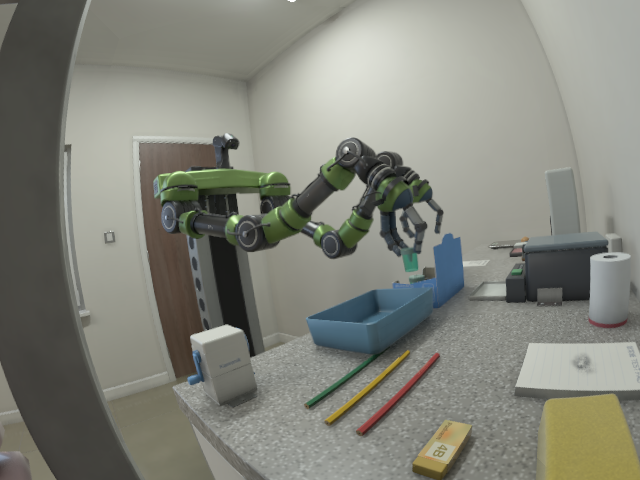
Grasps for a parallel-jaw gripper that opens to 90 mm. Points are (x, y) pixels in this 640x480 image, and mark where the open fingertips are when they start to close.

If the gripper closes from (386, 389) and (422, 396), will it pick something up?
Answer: Yes

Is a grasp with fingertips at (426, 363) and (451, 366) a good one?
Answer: No

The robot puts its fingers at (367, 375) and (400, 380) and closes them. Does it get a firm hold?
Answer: Yes

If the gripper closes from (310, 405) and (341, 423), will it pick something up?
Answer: No

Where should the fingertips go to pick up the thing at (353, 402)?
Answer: [[368, 373], [400, 383]]

